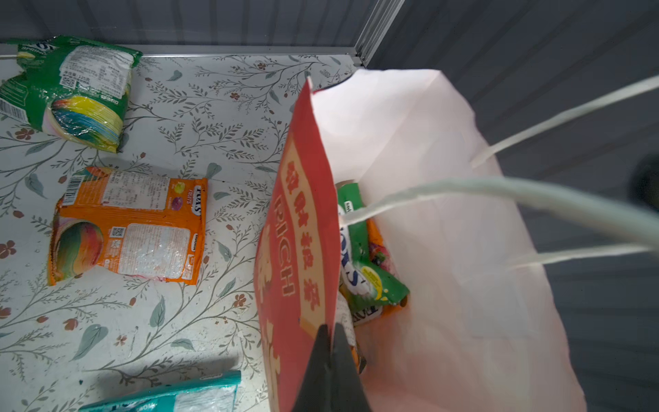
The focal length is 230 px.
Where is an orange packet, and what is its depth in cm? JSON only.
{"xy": [129, 222], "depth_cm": 26.5}
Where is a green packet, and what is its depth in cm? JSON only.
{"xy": [67, 95], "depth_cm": 27.0}
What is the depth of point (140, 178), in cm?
29.0
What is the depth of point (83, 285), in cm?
25.9
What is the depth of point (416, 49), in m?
0.51
